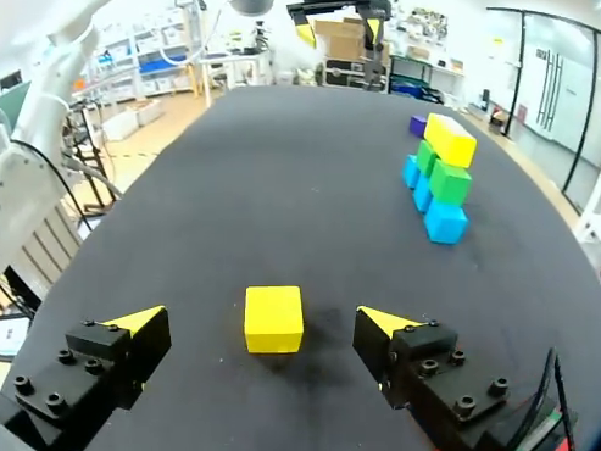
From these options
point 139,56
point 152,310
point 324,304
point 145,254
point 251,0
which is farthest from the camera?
point 139,56

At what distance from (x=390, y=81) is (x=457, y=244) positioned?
4.059m

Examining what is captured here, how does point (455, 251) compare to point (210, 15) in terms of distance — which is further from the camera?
point (210, 15)

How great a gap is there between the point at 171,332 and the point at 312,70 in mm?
4239

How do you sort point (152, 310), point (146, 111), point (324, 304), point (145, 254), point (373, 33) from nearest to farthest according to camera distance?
1. point (152, 310)
2. point (324, 304)
3. point (145, 254)
4. point (373, 33)
5. point (146, 111)

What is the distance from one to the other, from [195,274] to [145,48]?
4.855 metres

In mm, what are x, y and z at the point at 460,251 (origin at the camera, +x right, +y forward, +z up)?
(151, 208, -25)

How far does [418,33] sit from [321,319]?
4.832 m

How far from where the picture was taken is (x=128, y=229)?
0.684 ft

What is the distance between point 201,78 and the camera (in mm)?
3345

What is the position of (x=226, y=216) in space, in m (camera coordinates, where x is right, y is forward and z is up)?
(-0.068, 0.229, 0.008)

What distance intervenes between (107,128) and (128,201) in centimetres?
290.4

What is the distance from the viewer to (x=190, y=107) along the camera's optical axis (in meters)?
2.913

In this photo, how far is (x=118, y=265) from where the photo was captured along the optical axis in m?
0.177

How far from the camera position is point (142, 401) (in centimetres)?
10.2

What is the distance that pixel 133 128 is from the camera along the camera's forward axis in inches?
92.57

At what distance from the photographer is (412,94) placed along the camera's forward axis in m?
3.457

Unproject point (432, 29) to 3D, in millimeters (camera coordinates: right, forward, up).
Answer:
(2373, 3000, 3261)

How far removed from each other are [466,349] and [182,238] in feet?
0.794

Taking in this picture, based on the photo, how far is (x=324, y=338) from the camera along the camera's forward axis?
0.149 meters

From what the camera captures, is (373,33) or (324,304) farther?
(373,33)

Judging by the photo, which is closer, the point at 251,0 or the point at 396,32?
the point at 251,0

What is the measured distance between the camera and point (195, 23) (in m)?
2.933
